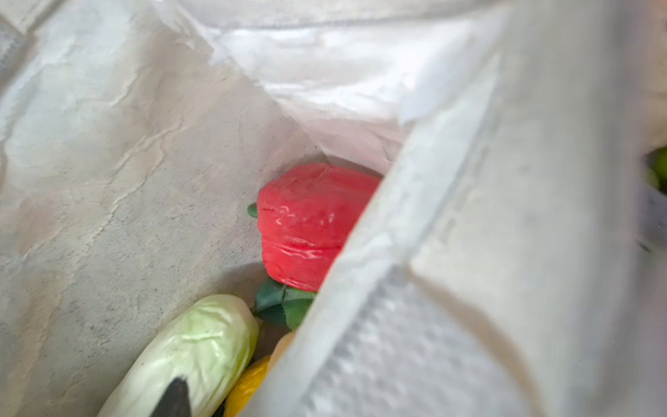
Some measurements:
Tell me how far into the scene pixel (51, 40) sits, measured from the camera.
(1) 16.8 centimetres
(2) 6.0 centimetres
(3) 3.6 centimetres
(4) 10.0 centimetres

(4) 10.0 centimetres

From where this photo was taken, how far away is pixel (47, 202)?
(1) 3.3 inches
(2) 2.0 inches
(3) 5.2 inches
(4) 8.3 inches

(3) 5.2 inches

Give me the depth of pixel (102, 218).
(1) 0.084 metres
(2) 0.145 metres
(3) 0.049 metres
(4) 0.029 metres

(2) 0.145 metres

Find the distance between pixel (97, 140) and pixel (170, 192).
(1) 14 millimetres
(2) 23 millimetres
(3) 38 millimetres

(3) 38 millimetres

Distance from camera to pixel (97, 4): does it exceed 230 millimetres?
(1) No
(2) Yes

(1) No

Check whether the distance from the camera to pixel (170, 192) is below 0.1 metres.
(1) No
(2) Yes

(1) No

